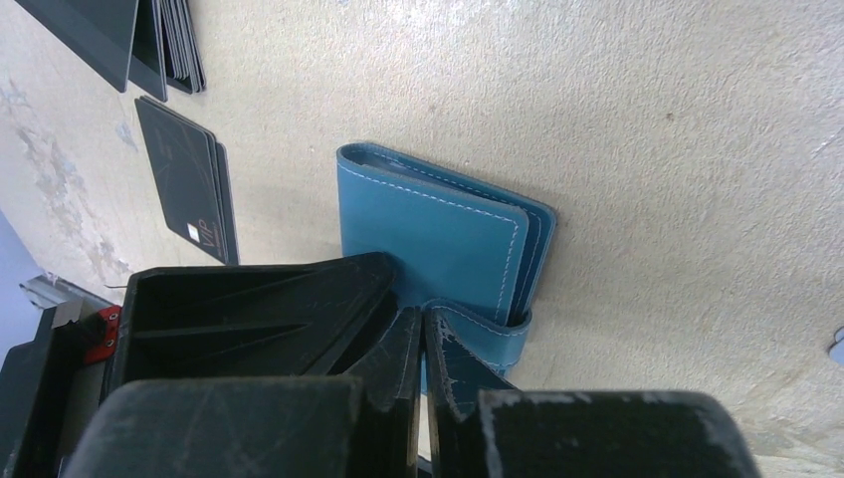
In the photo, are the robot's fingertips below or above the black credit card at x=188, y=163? In the photo, the robot's fingertips are below the black credit card at x=188, y=163.
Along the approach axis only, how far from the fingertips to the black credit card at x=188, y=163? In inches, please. Roughly 4.0 in.
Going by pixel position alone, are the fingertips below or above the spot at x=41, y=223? In the image, the fingertips are below the spot at x=41, y=223.
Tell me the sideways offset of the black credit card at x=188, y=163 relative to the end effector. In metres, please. 0.124 m left to line up with the black credit card at x=188, y=163.
